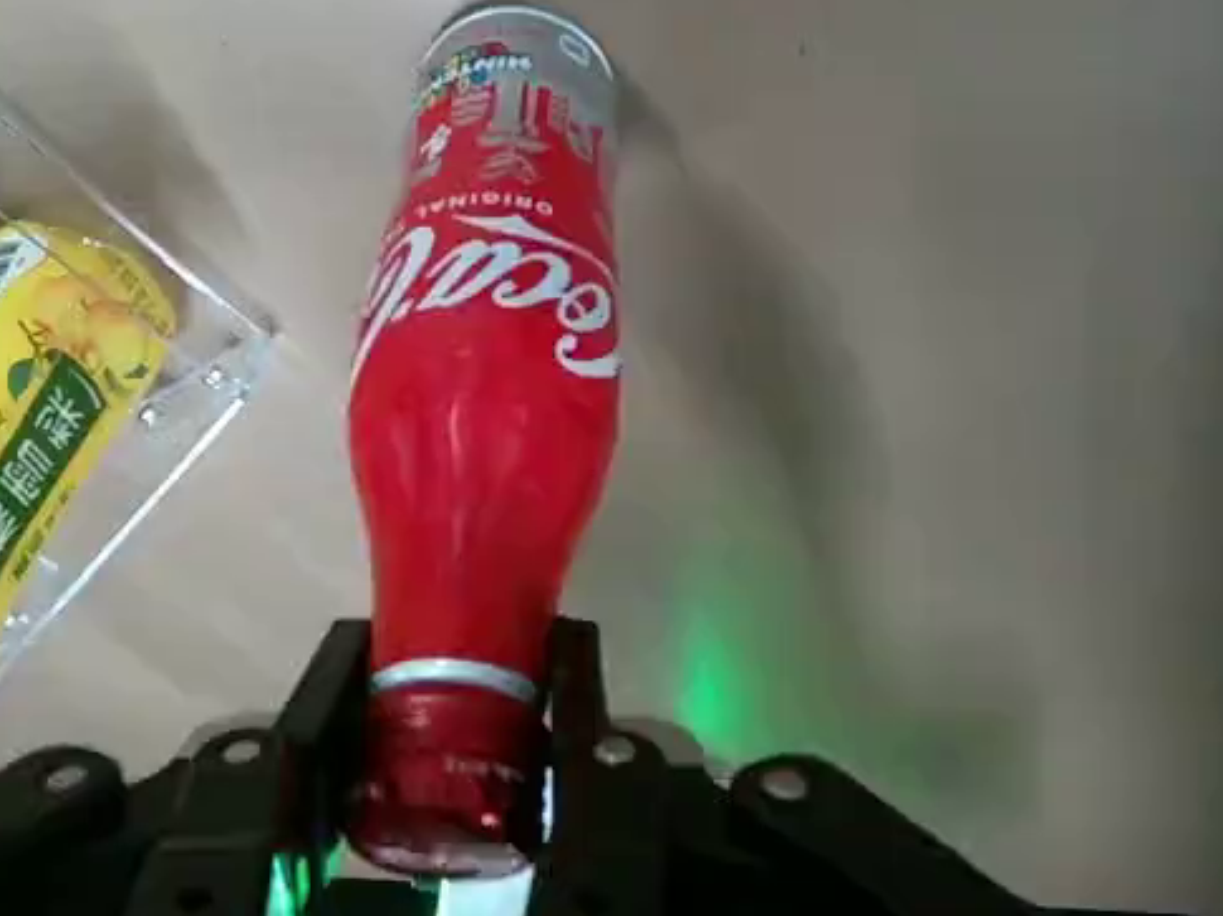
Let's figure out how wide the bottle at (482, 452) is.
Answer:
4.4 centimetres
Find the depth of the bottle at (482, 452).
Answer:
14.5 centimetres
